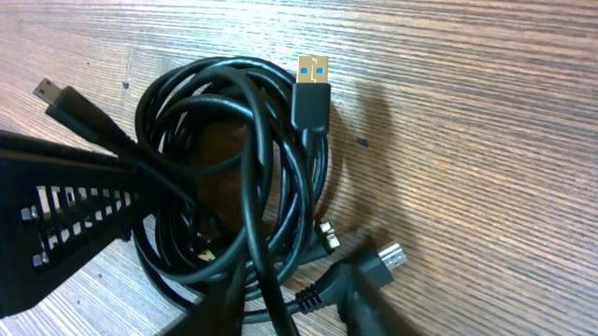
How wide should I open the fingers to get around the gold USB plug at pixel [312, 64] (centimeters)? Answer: 1.1cm.
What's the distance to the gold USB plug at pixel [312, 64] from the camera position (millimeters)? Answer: 111mm.
